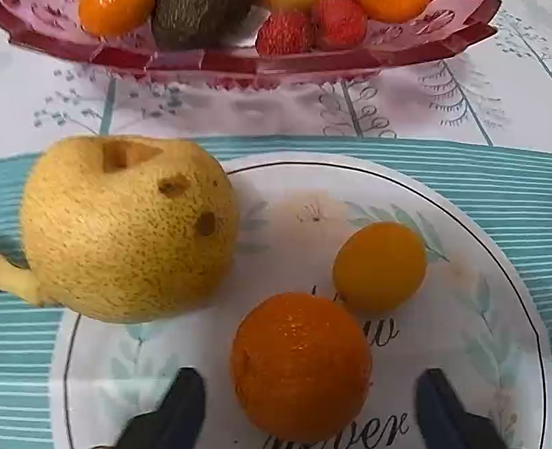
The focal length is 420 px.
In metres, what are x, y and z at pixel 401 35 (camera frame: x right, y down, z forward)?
(0.067, -0.107, 0.211)

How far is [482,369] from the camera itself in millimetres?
146

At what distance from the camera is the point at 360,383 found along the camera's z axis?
0.111m

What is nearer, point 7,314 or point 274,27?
point 7,314

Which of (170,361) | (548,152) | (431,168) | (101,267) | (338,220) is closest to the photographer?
(101,267)

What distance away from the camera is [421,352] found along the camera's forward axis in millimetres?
149

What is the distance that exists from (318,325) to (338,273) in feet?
0.125

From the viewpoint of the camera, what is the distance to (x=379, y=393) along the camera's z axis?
139 millimetres

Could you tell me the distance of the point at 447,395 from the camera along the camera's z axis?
9.1 centimetres

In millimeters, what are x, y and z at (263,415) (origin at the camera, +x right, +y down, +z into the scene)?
(-4, 54, 110)

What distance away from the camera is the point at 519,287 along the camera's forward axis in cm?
16.8

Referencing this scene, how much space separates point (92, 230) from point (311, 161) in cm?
11.5

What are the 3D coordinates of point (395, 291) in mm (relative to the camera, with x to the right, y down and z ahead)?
(41, 23, 141)

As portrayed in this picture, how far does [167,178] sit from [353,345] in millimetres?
69

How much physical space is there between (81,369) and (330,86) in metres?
0.187

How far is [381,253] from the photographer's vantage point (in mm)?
141

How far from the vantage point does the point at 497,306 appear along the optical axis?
0.533ft

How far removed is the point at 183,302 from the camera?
0.399 ft

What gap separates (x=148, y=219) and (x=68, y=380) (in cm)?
7.5

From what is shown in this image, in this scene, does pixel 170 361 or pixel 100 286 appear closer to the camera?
pixel 100 286

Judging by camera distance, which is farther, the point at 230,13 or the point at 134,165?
the point at 230,13

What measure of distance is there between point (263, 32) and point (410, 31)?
0.081 meters

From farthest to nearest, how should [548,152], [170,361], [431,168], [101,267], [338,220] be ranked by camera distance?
[548,152]
[431,168]
[338,220]
[170,361]
[101,267]
